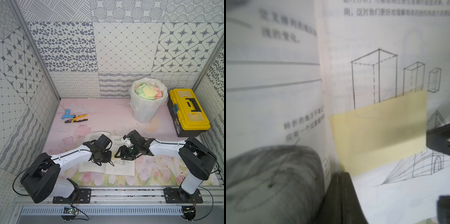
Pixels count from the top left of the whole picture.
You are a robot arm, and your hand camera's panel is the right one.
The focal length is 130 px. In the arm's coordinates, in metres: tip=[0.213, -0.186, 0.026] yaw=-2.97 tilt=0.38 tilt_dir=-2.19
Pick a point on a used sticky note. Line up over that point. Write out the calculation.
Used sticky note: pixel (377, 131)
Where the gripper would land: (340, 175)
Error right in the image ≈ 0.029 m
Error up in the image ≈ 0.033 m
Image right, in the arm's axes = (cos(yaw), sin(yaw)) = (cos(-2.97), sin(-2.97)) = (-0.985, -0.171)
Image up, in the arm's axes = (-sin(yaw), cos(yaw)) = (0.171, -0.985)
Move = error right × image right + error up × image up = 0.029 × (-0.985, -0.171) + 0.033 × (0.171, -0.985) = (-0.023, -0.037) m
Goal = tip + move = (0.213, -0.186) + (-0.023, -0.037) = (0.190, -0.223) m
Distance to move = √((-0.023)² + (-0.037)²) = 0.044 m
Already lined up (within 0.02 m)? 0.044 ≥ 0.02, so no
